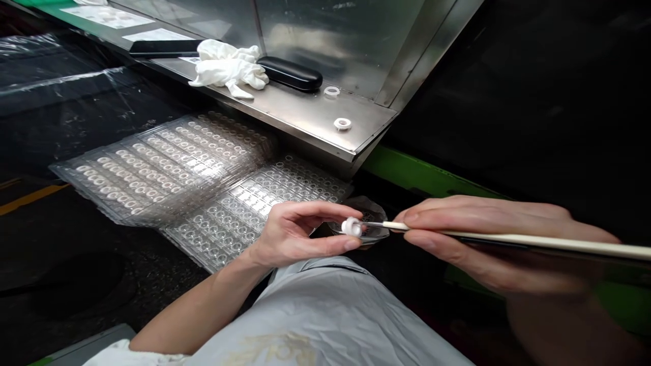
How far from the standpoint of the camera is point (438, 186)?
1.841 ft

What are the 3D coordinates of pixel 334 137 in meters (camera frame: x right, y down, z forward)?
(0.016, -0.091, 0.231)

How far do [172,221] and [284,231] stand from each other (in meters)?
0.506

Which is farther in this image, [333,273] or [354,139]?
[333,273]

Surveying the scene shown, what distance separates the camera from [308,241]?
0.472 feet

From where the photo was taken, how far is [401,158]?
0.535 metres

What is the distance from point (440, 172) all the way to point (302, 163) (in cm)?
47.1

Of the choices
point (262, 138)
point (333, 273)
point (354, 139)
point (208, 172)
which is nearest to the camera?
point (354, 139)

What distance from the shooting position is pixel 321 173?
0.598m

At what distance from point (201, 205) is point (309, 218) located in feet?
1.565

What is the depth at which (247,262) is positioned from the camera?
171mm

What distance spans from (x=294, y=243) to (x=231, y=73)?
0.339 meters

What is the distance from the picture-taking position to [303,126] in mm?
239

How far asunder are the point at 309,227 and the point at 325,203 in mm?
67

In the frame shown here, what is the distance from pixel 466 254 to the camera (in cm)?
9.4

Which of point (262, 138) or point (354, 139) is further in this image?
point (262, 138)

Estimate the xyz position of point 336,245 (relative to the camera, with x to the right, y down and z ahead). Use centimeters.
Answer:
(1.2, 6.8, 13.4)

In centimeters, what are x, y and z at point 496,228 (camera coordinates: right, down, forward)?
(8.8, 3.0, 8.0)

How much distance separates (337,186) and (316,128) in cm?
37.3

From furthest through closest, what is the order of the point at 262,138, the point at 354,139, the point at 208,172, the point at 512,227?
1. the point at 262,138
2. the point at 208,172
3. the point at 354,139
4. the point at 512,227

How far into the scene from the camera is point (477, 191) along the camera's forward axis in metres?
0.497

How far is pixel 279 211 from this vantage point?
0.498 feet
